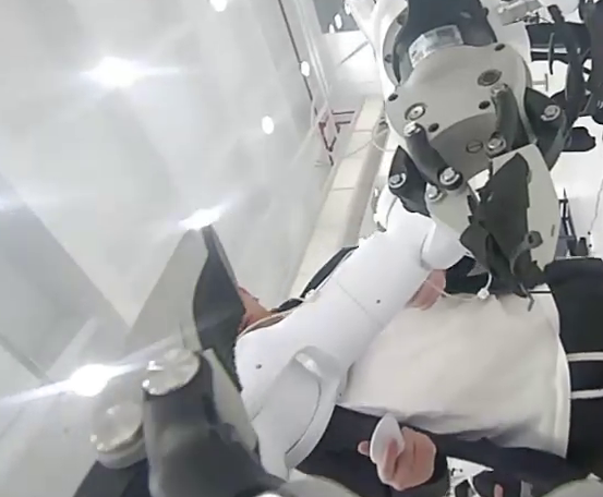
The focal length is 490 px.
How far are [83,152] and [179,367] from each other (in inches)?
210.58

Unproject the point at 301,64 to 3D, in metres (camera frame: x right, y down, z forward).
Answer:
(0.044, -2.741, 7.283)

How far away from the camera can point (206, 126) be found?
605.7 centimetres

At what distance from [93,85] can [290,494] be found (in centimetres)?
553.1

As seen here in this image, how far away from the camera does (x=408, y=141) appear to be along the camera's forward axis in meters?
0.202

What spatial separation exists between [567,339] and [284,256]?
624.8 cm

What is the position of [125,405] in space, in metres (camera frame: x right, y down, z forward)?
(-0.027, 0.026, 0.099)

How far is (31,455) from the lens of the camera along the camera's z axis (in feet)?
16.662

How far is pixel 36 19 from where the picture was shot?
4699mm

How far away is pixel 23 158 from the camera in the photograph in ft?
15.476

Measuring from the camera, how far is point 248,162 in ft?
21.510

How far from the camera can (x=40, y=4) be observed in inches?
185.57

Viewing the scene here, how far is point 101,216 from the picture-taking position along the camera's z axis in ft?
17.132

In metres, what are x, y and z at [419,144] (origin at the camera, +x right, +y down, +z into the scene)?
(0.050, -0.044, 0.198)

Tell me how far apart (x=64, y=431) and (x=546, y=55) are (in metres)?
5.114

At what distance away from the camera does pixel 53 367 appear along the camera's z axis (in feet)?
17.443
